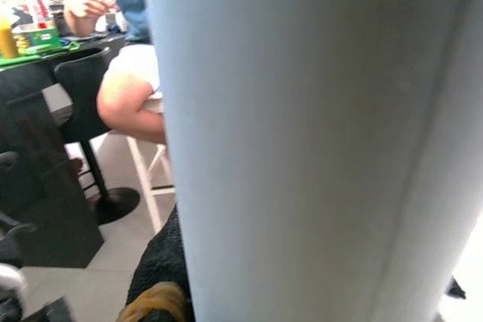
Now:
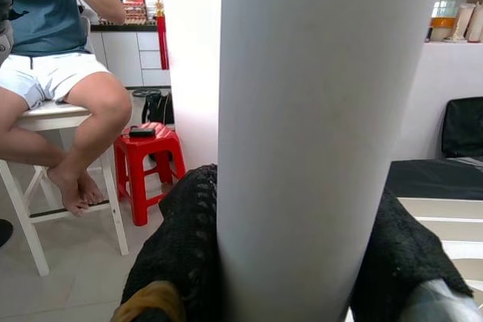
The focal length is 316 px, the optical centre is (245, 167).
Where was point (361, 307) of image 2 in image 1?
on the gripper
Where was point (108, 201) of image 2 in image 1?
hidden
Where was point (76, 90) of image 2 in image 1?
hidden
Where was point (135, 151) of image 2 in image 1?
hidden
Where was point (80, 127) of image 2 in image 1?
hidden
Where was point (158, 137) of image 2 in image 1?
hidden
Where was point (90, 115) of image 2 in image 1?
hidden
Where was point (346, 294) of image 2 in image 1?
on the gripper
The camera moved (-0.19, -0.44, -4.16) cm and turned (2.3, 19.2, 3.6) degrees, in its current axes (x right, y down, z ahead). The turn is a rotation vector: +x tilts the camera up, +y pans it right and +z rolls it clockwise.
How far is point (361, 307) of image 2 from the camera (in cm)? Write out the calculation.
Match in image 1: it moves with the camera, so can't triangulate
Estimated depth ≈ 6.3 cm
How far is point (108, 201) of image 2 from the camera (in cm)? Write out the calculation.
Match in image 1: hidden, so can't triangulate
Estimated depth ≈ 113.8 cm
